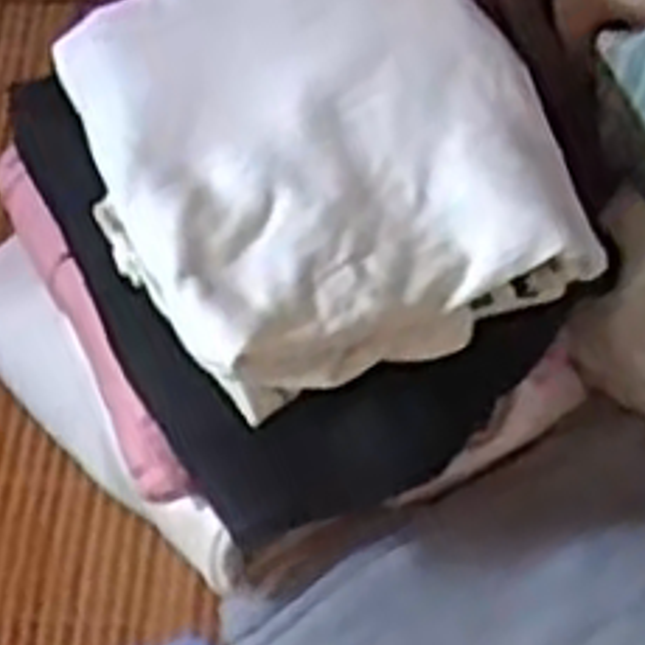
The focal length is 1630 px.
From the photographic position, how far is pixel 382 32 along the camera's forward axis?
2.281ft

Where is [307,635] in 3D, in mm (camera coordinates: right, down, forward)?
(-6, 133, 688)

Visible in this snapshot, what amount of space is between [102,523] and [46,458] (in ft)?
0.162

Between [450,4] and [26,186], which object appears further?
[26,186]

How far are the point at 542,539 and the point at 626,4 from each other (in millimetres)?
278

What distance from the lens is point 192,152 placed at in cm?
68.5

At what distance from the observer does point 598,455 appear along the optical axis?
752 mm

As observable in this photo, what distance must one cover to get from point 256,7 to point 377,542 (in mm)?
240

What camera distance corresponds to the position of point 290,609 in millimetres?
699

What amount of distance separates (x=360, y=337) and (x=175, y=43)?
0.176 m

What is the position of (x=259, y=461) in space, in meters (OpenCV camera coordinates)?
(-0.025, 0.056, 0.654)

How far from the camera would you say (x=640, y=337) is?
72.9 cm

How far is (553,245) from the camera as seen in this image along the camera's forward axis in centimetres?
64.1

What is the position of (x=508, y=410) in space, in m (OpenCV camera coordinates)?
(0.081, 0.039, 0.711)

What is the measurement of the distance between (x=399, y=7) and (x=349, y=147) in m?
0.069

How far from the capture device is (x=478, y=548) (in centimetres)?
70.7

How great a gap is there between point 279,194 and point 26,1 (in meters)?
0.370

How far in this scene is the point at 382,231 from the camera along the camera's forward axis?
2.154 ft

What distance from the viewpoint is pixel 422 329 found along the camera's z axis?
2.119 feet
